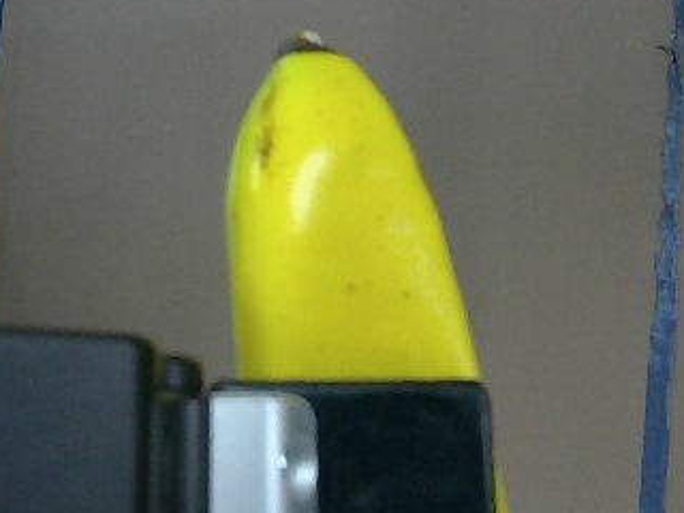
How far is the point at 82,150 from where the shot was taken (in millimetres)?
552

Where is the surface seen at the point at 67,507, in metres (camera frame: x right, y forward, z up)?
(-0.036, 0.130, -0.033)

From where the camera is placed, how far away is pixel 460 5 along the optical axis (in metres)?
0.441

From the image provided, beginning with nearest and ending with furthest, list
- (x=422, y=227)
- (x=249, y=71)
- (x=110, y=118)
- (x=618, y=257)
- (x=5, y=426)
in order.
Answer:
1. (x=5, y=426)
2. (x=422, y=227)
3. (x=618, y=257)
4. (x=249, y=71)
5. (x=110, y=118)

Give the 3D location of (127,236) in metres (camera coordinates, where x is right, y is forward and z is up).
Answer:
(-0.117, 0.532, 0.011)

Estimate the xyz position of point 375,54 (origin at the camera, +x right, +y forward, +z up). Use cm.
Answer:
(1.5, 46.1, 9.5)

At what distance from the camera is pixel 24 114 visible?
0.576 meters

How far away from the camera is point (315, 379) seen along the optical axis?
133 mm

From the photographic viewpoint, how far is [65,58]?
562mm

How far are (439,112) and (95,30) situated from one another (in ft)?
0.726

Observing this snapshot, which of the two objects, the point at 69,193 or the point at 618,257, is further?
the point at 69,193

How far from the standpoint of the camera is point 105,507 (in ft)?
0.434

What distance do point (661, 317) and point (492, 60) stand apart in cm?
13.0

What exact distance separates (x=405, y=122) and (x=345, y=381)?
33.1 centimetres

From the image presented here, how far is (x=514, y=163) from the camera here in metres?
0.426

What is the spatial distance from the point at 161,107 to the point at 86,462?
41.2 centimetres

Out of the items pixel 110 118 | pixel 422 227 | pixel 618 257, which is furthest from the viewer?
pixel 110 118

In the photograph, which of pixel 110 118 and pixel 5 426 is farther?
pixel 110 118

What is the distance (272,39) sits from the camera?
1.607 feet

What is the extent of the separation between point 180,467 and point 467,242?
31.5 cm

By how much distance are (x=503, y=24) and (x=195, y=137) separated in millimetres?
173

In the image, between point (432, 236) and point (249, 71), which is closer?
point (432, 236)

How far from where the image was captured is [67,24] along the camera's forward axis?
56.2cm
